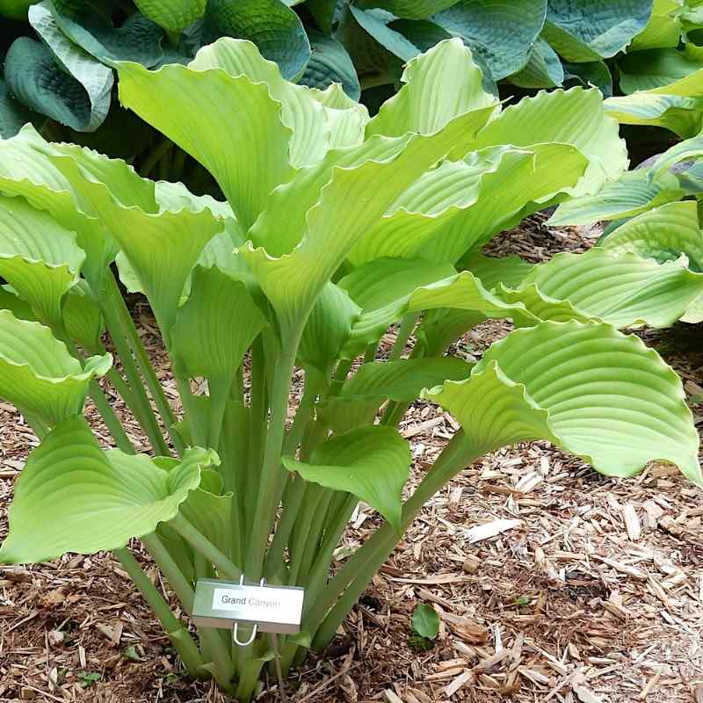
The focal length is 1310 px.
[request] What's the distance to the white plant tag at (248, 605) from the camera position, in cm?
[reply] That's 110.8 cm.
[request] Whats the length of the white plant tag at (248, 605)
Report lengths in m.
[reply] Around 0.091 m long.
